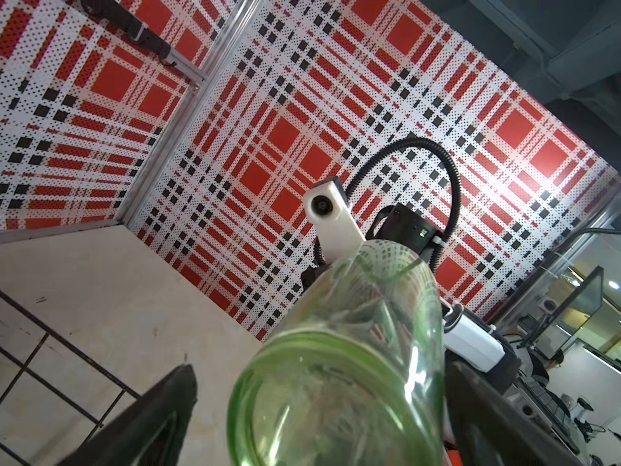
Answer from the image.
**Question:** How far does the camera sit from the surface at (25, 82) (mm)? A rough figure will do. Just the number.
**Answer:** 438

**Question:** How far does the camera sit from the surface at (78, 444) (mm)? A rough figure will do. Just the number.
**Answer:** 365

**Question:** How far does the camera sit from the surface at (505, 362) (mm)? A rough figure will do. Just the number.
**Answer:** 415

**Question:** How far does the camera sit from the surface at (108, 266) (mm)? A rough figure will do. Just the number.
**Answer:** 622

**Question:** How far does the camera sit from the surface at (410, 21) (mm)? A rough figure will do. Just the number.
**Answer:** 644

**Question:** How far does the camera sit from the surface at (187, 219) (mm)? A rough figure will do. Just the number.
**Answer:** 807

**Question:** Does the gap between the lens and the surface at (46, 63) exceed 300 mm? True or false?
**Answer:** True.

